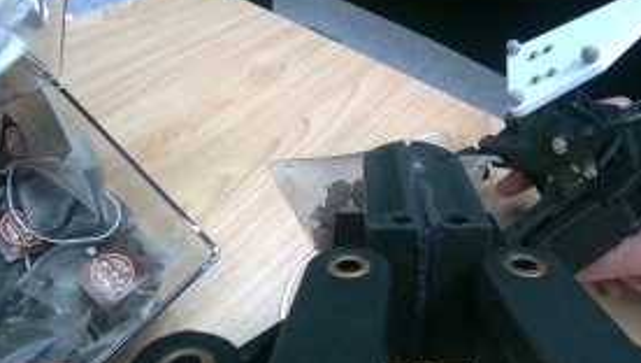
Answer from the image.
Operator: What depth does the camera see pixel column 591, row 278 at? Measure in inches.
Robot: Its depth is about 9.8 in.
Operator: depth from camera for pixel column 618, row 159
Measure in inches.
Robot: Roughly 8.5 in.
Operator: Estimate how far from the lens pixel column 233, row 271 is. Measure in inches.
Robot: The depth is 11.2 in.
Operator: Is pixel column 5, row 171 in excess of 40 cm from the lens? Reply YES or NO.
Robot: NO.
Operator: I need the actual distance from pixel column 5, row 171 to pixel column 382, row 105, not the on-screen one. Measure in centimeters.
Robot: About 26.8 cm apart.
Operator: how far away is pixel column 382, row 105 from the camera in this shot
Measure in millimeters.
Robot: It's about 399 mm away.
